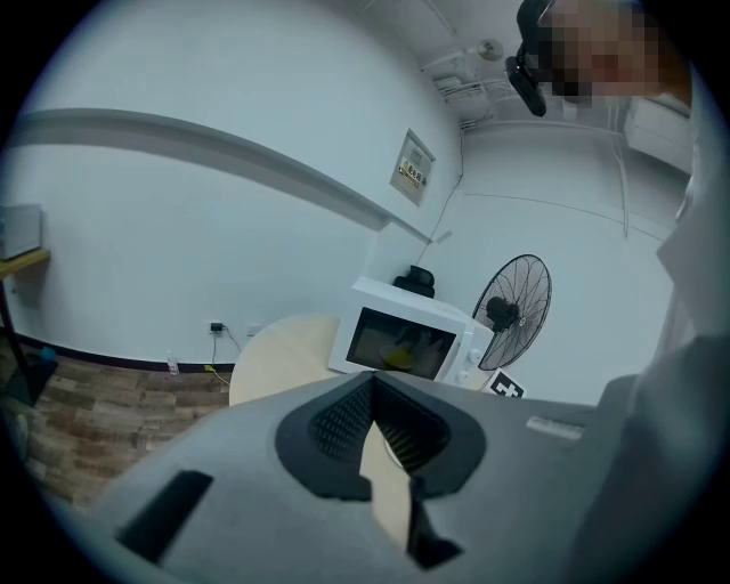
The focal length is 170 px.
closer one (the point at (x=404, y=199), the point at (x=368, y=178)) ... the point at (x=368, y=178)
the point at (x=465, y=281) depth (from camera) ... 1.54 meters
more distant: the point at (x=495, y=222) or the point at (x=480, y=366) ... the point at (x=495, y=222)
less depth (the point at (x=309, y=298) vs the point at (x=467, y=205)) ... the point at (x=309, y=298)
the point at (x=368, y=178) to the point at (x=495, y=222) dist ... 1.25 meters
